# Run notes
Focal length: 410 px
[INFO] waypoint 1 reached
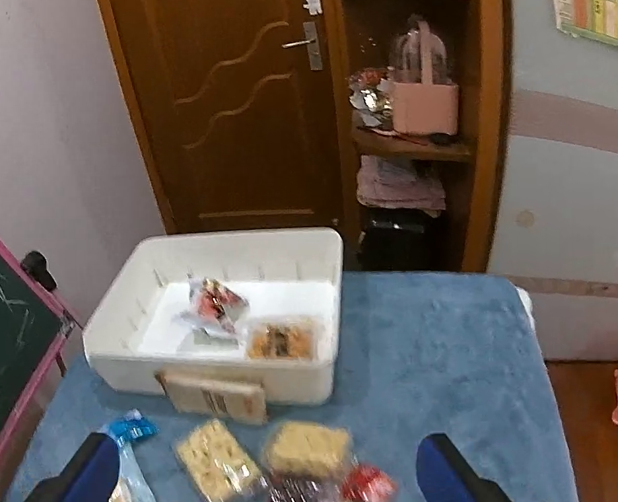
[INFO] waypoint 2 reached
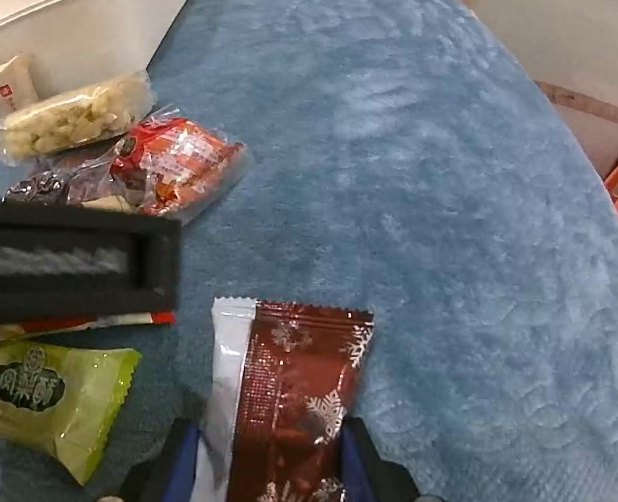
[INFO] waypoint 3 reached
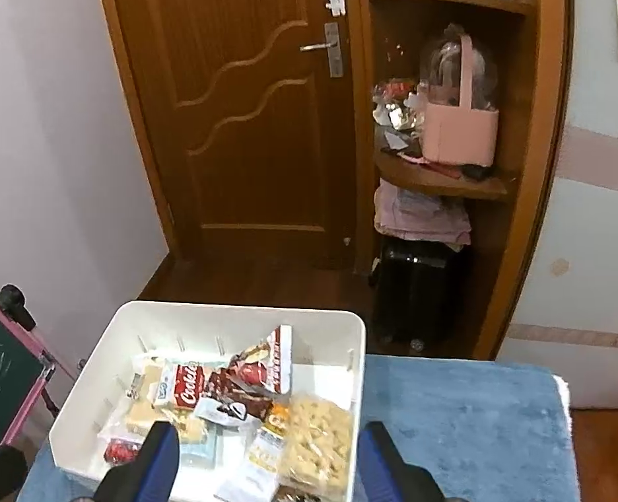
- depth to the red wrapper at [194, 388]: 430 millimetres
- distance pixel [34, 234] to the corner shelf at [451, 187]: 1116 millimetres
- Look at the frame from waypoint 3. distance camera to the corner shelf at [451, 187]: 844 millimetres
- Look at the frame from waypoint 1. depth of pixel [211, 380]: 413 millimetres
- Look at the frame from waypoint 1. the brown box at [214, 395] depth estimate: 414 millimetres
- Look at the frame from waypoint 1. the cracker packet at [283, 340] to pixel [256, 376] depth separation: 73 millimetres
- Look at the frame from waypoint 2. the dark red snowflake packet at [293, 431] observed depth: 105 millimetres
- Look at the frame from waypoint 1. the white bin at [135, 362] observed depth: 419 millimetres
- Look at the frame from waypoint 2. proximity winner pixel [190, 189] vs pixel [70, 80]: pixel [190, 189]
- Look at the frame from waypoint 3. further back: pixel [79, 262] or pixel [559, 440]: pixel [79, 262]
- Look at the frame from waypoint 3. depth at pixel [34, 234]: 988 millimetres
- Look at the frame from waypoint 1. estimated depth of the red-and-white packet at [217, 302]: 527 millimetres
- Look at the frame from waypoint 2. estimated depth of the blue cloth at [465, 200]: 174 millimetres
